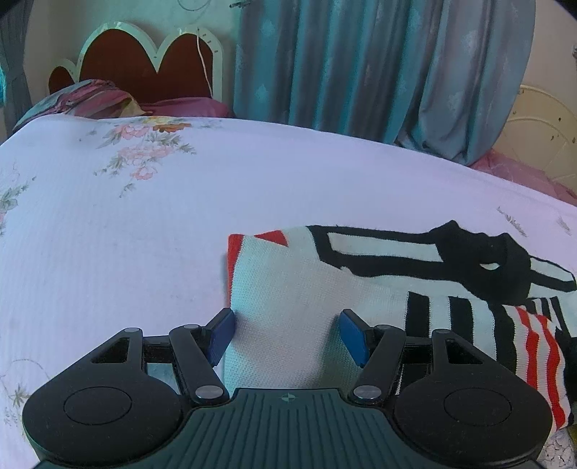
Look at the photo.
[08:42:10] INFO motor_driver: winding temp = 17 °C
### Is the surface at (199, 403) farther from the camera than the surface at (245, 79), or is it the other way around?
the surface at (245, 79)

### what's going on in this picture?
a black two-fingered gripper is over some pale and striped fabric on a white floral sheet, with a blue curtain in the background.

### Does the point @ (296, 289) lie farther from the camera than the bed @ (126, 224)?
no

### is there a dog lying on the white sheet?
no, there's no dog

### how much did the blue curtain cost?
can't tell from the photo

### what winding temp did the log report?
17 °C

